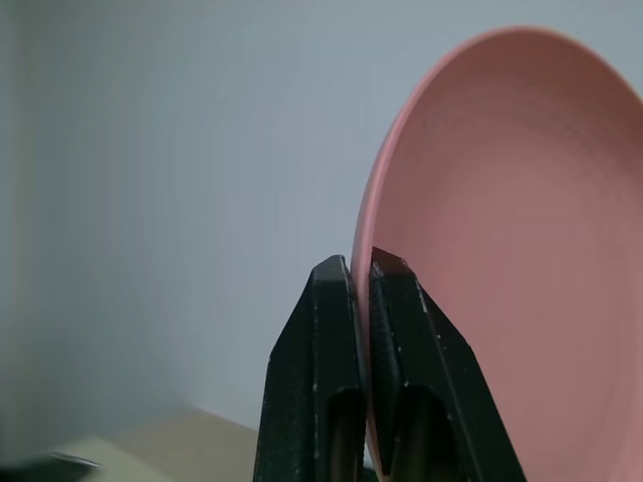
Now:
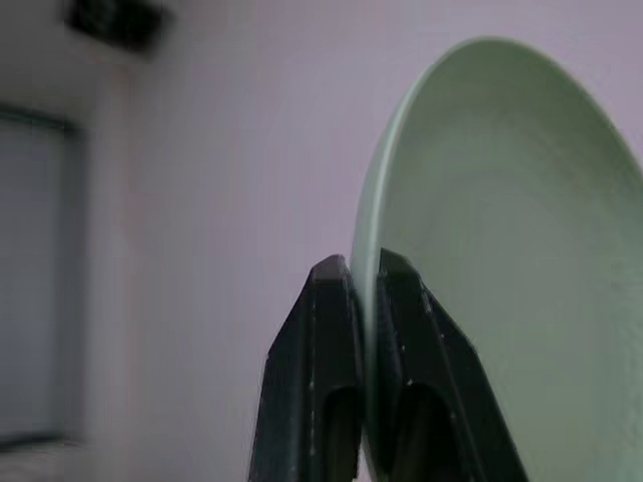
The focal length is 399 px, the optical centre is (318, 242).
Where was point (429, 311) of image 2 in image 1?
on the gripper
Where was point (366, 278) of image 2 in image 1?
moved
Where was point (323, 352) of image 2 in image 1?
on the gripper
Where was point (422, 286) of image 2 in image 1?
on the gripper
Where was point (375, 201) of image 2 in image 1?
moved
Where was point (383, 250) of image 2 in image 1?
on the gripper
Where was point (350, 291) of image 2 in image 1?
on the gripper
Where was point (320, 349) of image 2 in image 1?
on the gripper
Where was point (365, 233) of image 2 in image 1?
moved
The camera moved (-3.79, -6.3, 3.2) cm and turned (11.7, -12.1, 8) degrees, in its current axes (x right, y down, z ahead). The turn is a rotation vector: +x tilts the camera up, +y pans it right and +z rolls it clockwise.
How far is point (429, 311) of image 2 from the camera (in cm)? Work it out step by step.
Same point in image 1: it moves with the camera, so can't triangulate
Depth by eye ≈ 7.0 cm
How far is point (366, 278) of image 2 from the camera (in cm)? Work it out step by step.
Same point in image 1: it moved, so can't triangulate
Depth by eye ≈ 7.6 cm
